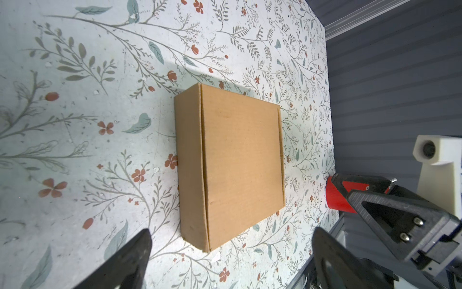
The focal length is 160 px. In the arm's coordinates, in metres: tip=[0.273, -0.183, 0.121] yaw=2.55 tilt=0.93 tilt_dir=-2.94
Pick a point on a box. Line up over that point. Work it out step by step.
Box: pixel (230, 154)
Spot straight below the gripper: (158, 207)
Error right in the picture ~ 0.054 m
Error up in the picture ~ 0.053 m
Picture right, in the arm's axes = (cos(yaw), sin(yaw)) = (cos(2.55), sin(2.55)) = (-0.830, 0.558)
Picture up, in the arm's axes = (-sin(yaw), cos(yaw)) = (-0.558, -0.830)
Move = error right * picture right + error up * picture up = 0.054 * (-0.830, 0.558) + 0.053 * (-0.558, -0.830) = (-0.074, -0.014) m
New position = tip + move = (0.273, -0.183) + (-0.074, -0.014) = (0.199, -0.197) m
Distance to move = sqrt((-0.074)**2 + (-0.014)**2) = 0.075 m
Lined up before moving (within 0.02 m)? 0.075 >= 0.02, so no
